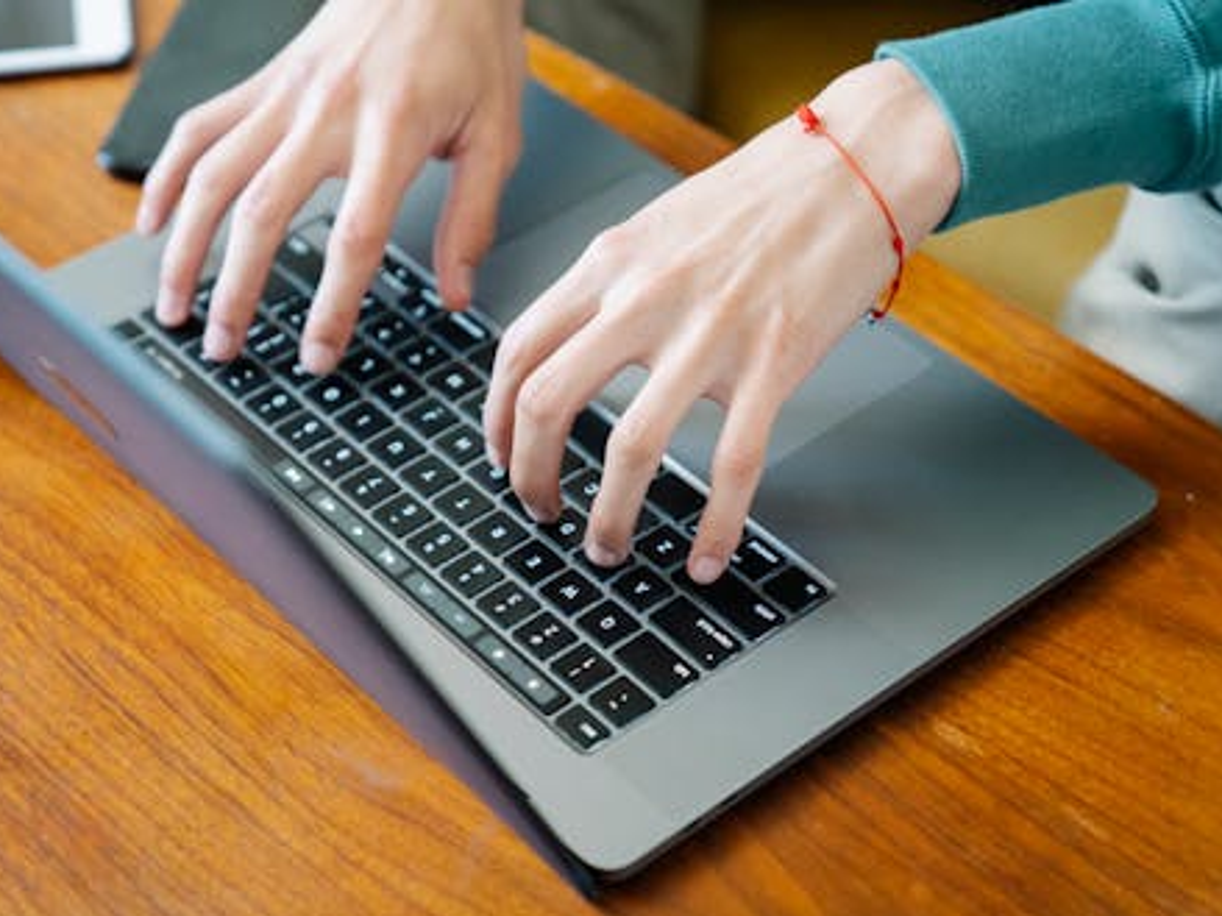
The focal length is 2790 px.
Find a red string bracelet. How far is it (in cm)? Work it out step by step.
Position in the image: (875, 196)
Opposite edges: (808, 104), (900, 288)
Size in the image = sqrt((900 - 808)^2 + (288 - 104)^2) = 206 px
True size ≈ 6.9 cm
Distance = focal length * true size / size in the image = 2790 * 6.9 / 206 = 93.5 cm
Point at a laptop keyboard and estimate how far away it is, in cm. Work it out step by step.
Position in the image: (469, 508)
Opposite edges: (196, 302), (713, 669)
Size in the image = sqrt((713 - 196)^2 + (669 - 302)^2) = 634 px
True size ≈ 20.5 cm
Distance = focal length * true size / size in the image = 2790 * 20.5 / 634 = 90.2 cm
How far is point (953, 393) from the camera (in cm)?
96.3
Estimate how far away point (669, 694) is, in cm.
85.0
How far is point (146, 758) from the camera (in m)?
0.862
